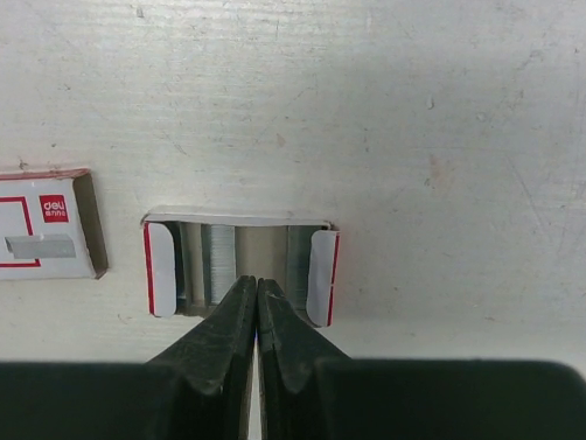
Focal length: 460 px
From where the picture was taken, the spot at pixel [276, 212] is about 16.7 centimeters away.
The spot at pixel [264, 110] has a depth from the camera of 15.5 centimeters.
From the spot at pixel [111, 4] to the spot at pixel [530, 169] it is 14.9 centimeters.
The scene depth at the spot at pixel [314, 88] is 15.3 centimeters.
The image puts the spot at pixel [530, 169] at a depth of 16.0 centimeters.
